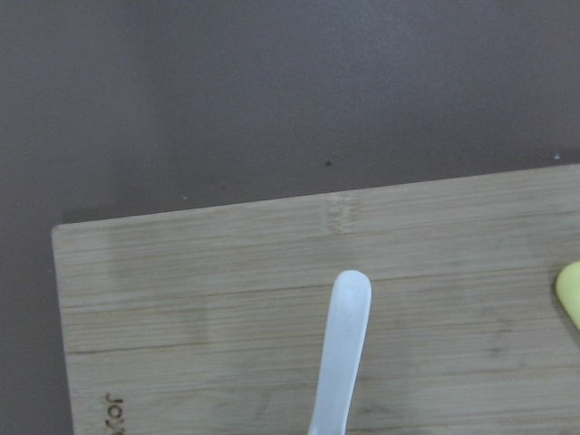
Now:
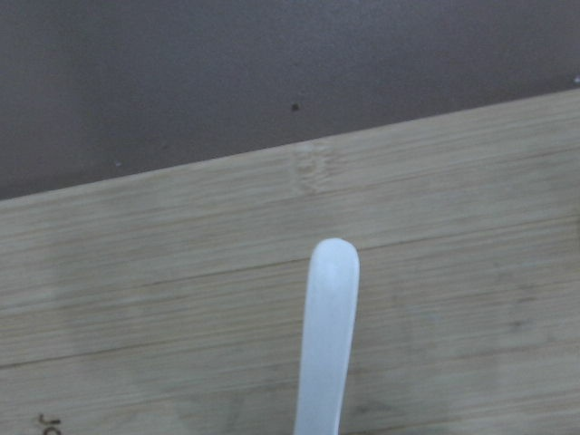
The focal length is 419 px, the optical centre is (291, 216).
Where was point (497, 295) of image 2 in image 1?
[480, 326]
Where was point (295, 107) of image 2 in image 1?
[329, 163]
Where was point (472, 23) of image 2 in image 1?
[473, 107]
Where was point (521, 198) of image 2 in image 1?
[503, 250]
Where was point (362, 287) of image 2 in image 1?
[372, 311]
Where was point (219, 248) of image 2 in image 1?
[261, 271]
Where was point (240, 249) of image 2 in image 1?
[278, 273]
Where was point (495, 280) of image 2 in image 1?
[479, 313]
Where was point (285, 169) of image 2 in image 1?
[317, 213]
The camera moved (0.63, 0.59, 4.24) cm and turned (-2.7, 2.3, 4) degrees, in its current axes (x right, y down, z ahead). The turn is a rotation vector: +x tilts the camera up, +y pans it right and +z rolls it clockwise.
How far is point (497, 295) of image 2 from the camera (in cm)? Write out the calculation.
Same point in image 1: (480, 326)
Lens distortion: small
Without the rotation = (480, 326) rotated by (2.7, -2.3, -4) degrees = (465, 291)
Parallax in x = 465 − 497 = -32 px
Pixels from centre = 465 − 291 = 174 px
Depth = (focal length × move right − pixels from centre × move ahead) ÷ parallax = (419 × 0.63 − 174 × 4.24) ÷ (-32) = (263.97 − 737.76) ÷ (-32) = -473.79 ÷ (-32) = 14.8 cm
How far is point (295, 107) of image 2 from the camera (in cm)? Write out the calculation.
Same point in image 1: (329, 163)
Lens distortion: small
Without the rotation = (329, 163) rotated by (2.7, -2.3, -4) degrees = (308, 141)
Parallax in y = 141 − 107 = 34 px
Pixels from centre = 141 − 216 = -75 px
Depth = (focal length × move down − pixels from centre × move ahead) ÷ parallax = (419 × 0.59 − (-75) × 4.24) ÷ 34 = (247.21 − (-318)) ÷ 34 = 565.21 ÷ 34 = 16.6 cm
